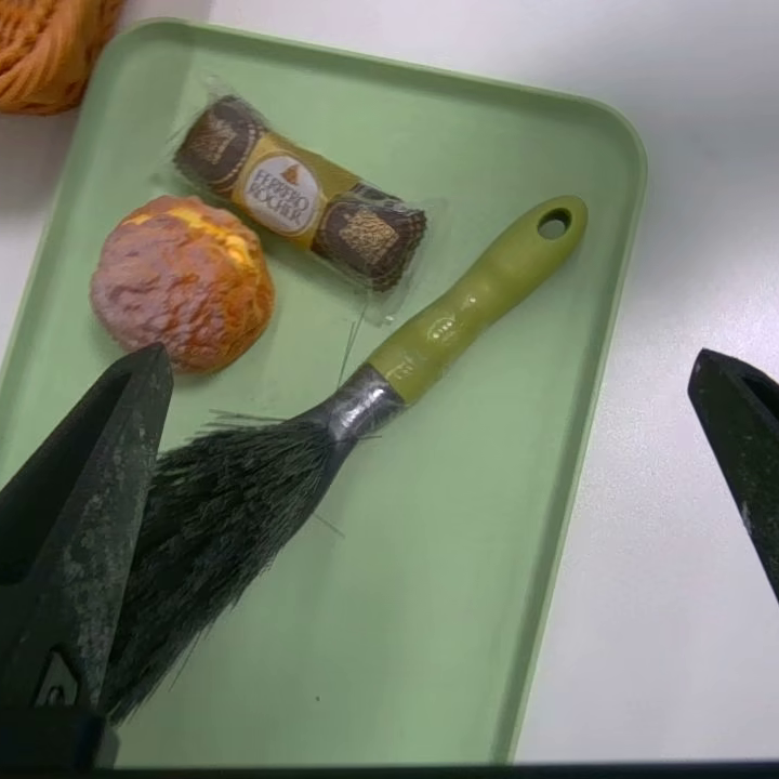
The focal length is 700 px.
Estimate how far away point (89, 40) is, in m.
0.324
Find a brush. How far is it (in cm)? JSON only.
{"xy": [239, 485], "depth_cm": 23.7}
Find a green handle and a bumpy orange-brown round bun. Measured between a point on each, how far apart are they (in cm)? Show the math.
Green handle: pixel (412, 358), depth ≈ 29.2 cm
Bumpy orange-brown round bun: pixel (182, 293), depth ≈ 27.3 cm
Offset in the image plane ≈ 9.4 cm
Depth offset = 29.2 - 27.3 = 1.9 cm
Straight-line distance = sqrt(offset in the image plane^2 + depth offset^2) = sqrt(9.4^2 + 1.9^2) = 9.6 cm
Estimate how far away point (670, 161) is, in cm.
32.0
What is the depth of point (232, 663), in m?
0.312
